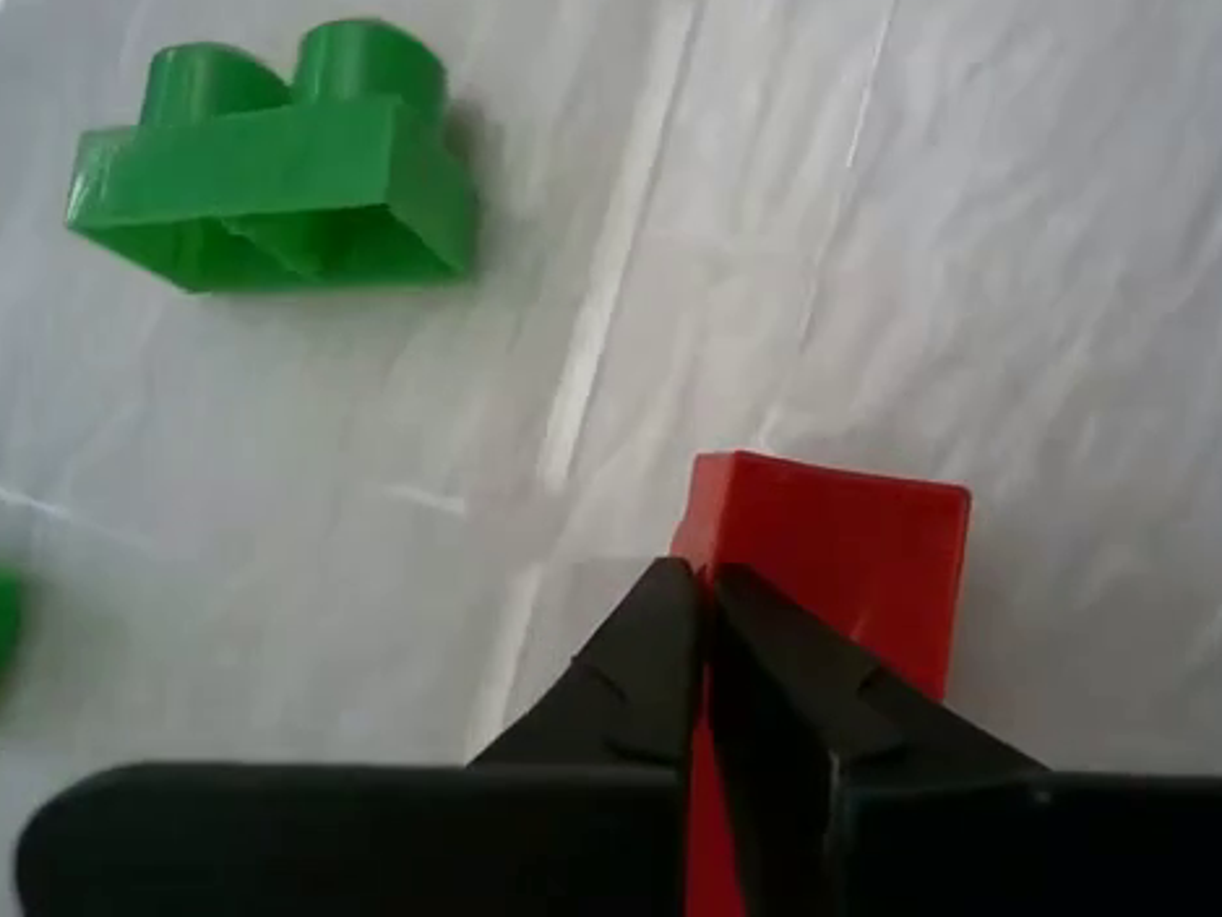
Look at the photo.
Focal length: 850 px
Operator: Which should a helper touch first if told to work through the objects from right to left in this photo, the green block at (272, 186) or the red block at (853, 537)? Answer in JSON.
Robot: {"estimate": "the red block"}
Operator: A caption banner slides in from one edge of the photo. From which edge, top or bottom, must it come to cover the green block at (272, 186) before the red block at (853, 537)? Answer in JSON.
Robot: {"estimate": "top"}
Operator: If a level laser beam moves upward across the image from its bottom, which of the green block at (272, 186) or the red block at (853, 537) does it cross first? Answer in JSON.
Robot: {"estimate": "the red block"}
Operator: From the camera's view, to catch the red block at (853, 537) before it topples sideways into the green block at (272, 186), put the support on its left or right side? Answer in JSON.
Robot: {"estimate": "left"}
